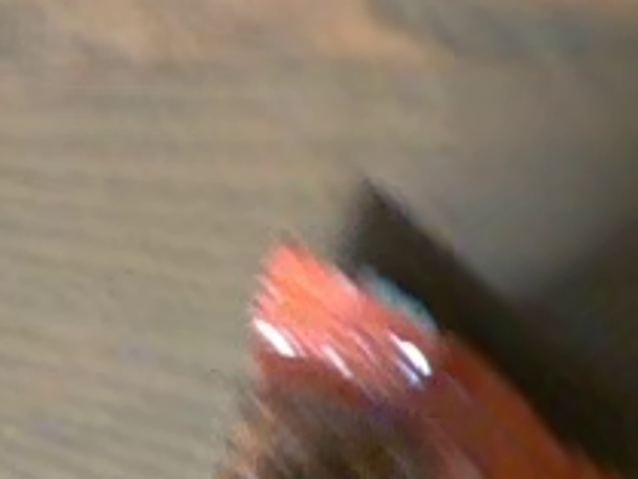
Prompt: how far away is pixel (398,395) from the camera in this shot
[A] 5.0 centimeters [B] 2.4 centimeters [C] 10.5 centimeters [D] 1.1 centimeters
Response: [C]

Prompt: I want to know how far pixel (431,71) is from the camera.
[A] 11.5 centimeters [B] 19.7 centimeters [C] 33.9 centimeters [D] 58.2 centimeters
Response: [A]

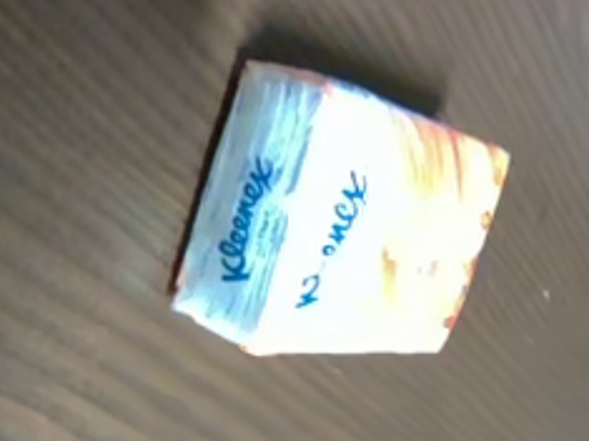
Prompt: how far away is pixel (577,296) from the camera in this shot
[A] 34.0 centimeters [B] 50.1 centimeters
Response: [A]

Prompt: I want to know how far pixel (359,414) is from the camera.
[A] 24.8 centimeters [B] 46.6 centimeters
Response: [A]

